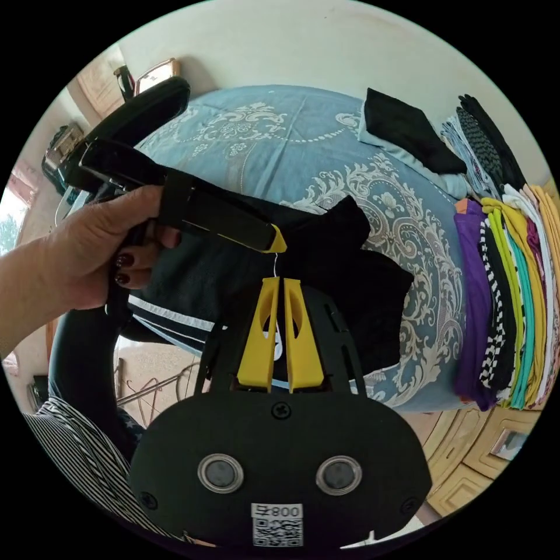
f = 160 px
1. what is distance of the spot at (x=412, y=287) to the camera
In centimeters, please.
It's 23.7 centimeters away.
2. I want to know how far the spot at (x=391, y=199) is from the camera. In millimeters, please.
277 millimeters.
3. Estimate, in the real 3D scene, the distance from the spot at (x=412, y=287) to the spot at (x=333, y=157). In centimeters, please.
Around 33.3 centimeters, point to point.
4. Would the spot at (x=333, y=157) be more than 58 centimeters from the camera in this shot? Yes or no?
no
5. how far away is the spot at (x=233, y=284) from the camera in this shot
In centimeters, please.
Approximately 24.0 centimeters.
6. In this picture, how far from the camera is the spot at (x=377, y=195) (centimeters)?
The spot at (x=377, y=195) sits about 28.0 centimeters away.
